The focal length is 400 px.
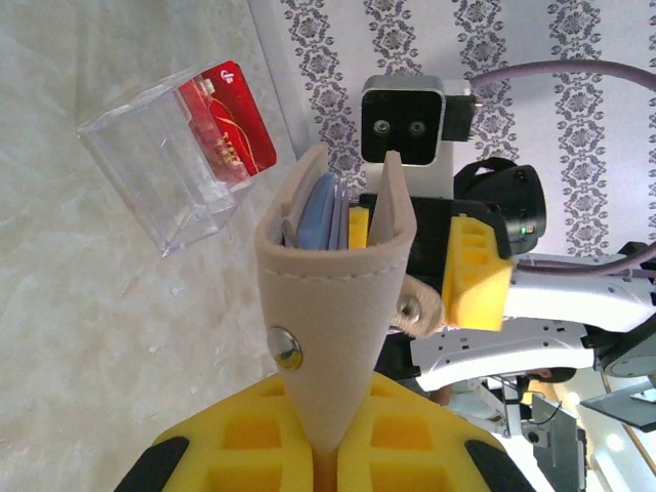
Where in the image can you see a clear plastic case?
(169,169)

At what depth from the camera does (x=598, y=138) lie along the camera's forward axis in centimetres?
67.4

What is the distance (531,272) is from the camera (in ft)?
1.196

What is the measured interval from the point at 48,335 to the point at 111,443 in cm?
7.4

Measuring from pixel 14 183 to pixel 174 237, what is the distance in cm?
12.4

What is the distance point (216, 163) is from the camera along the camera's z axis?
337mm

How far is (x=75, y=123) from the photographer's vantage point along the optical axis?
9.93 inches

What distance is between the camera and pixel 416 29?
65.7 cm

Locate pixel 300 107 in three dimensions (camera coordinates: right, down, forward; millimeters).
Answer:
(-37, -260, 737)

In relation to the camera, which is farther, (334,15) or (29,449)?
(334,15)

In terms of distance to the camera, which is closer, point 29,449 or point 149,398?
point 29,449

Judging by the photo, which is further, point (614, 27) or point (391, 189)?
point (614, 27)

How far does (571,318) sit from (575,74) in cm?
46.9

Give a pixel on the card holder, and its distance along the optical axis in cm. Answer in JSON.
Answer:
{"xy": [333, 278], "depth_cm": 5.3}

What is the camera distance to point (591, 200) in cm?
71.5

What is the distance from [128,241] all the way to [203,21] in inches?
12.37

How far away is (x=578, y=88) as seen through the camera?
65.0 cm

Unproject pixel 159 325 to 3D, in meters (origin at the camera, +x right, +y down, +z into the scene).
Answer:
(-0.117, 0.055, 0.289)

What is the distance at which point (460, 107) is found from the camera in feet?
0.660
